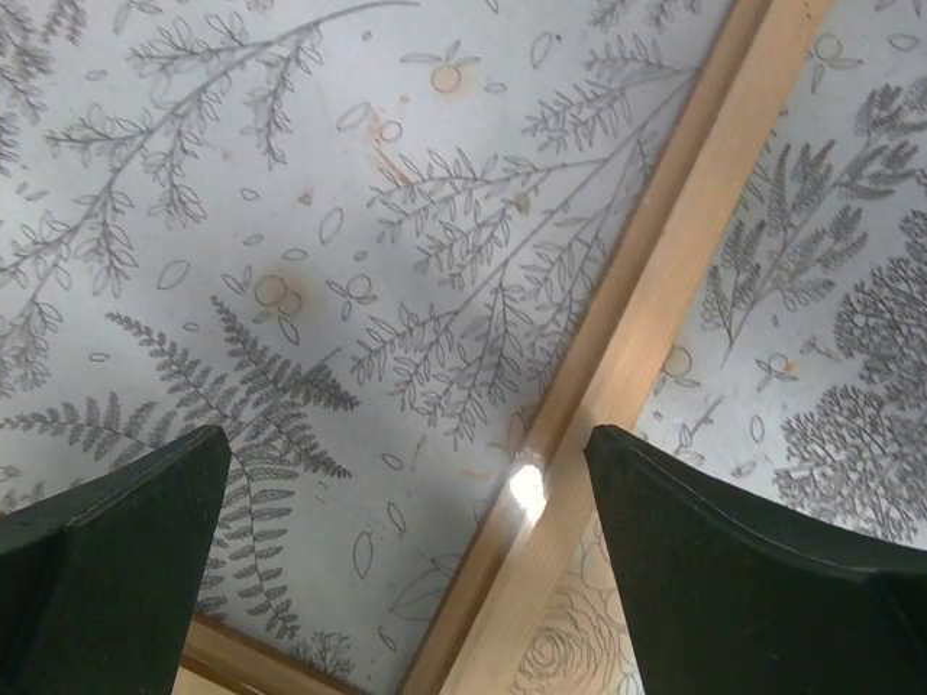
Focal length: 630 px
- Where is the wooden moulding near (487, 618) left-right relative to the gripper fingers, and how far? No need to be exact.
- 2 centimeters to the right
